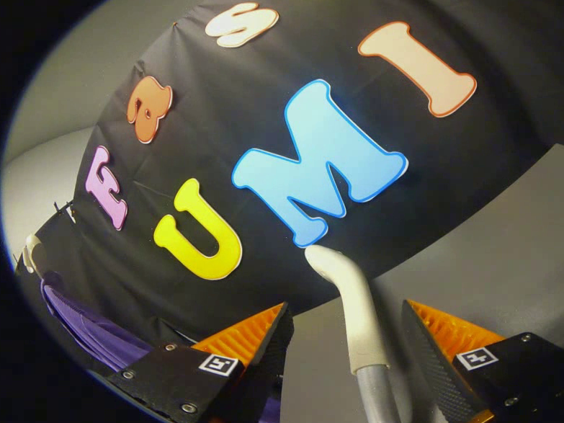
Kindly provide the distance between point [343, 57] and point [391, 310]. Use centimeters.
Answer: ~55.4cm
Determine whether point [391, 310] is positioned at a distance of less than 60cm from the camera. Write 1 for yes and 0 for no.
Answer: 1
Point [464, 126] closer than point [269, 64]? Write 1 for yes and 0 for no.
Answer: 1
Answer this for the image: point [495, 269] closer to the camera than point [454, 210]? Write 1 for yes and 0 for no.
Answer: 1
